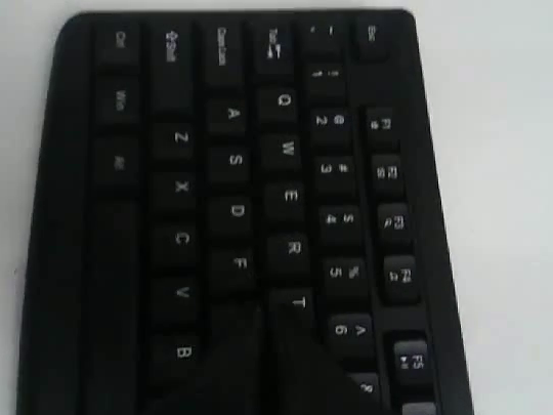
In gripper terms, how much left/right and up/down until the tool tip points at the keyboard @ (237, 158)? I need it in cm. Format: JSON Count right and down as positive. -> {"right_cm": -0.9, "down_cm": -3.4}
